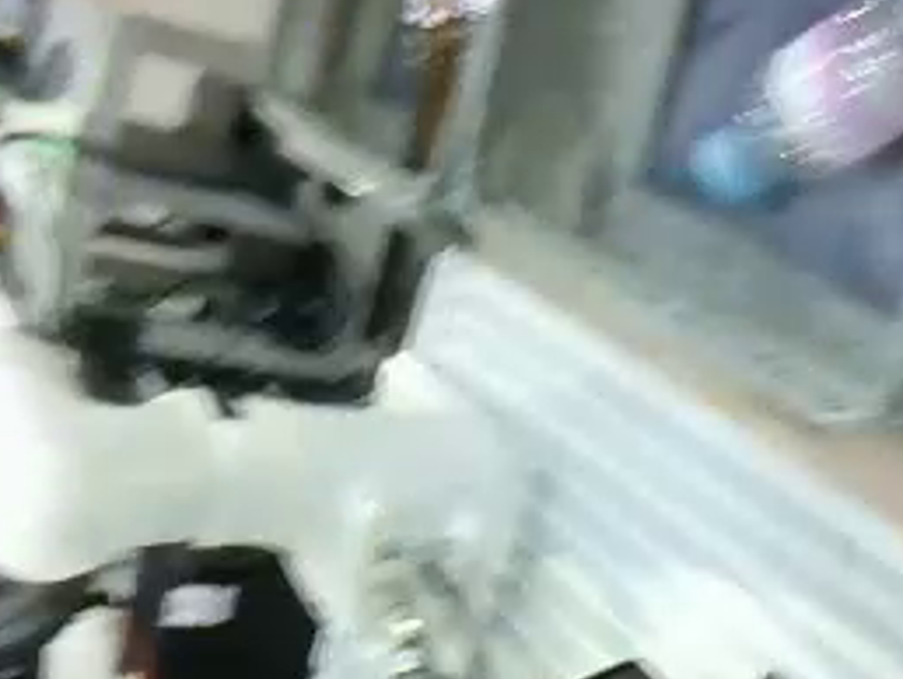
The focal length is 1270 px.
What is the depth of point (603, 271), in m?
0.530
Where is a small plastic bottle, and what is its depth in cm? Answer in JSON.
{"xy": [883, 64], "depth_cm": 46.0}
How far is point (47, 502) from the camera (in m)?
0.817
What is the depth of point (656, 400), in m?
0.839
